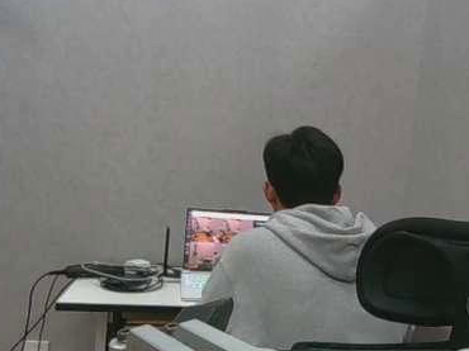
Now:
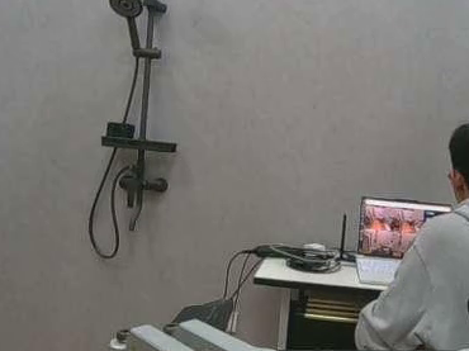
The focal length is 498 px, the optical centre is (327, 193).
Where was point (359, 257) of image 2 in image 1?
[184, 272]
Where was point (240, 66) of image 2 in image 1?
[46, 64]
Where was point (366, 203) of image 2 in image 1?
[192, 215]
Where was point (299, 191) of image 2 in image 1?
[120, 204]
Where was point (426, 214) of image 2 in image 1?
[255, 225]
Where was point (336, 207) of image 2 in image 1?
[160, 219]
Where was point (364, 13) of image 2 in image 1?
[190, 15]
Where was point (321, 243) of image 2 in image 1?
[145, 259]
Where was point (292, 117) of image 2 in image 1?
[110, 122]
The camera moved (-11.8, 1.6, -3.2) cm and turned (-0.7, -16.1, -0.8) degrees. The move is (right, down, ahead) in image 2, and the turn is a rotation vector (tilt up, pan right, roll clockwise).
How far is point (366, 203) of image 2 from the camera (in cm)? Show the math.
Match in image 1: (192, 215)
Lens distortion: small
Corrected for the turn = (192, 215) rotated by (0.7, 16.1, 0.8) degrees = (335, 207)
Shift in x = 335 - 366 = -31 px
Pixels from centre = 335 - 327 = 8 px
Depth = (focal length × move right - pixels from centre × move ahead) / shift = (498 × (-11.8) - 8 × (-3.2)) / (-31) = (-5876.4 - (-25.6)) / (-31) = -5850.8 / (-31) = 188.7 cm
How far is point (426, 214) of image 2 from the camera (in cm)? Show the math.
Match in image 1: (255, 225)
Lens distortion: small
Corrected for the turn = (255, 225) rotated by (0.7, 16.1, 0.8) degrees = (395, 219)
Shift in x = 395 - 426 = -31 px
Pixels from centre = 395 - 327 = 68 px
Depth = (focal length × move right - pixels from centre × move ahead) / shift = (498 × (-11.8) - 68 × (-3.2)) / (-31) = (-5876.4 - (-217.6)) / (-31) = -5658.8 / (-31) = 182.5 cm
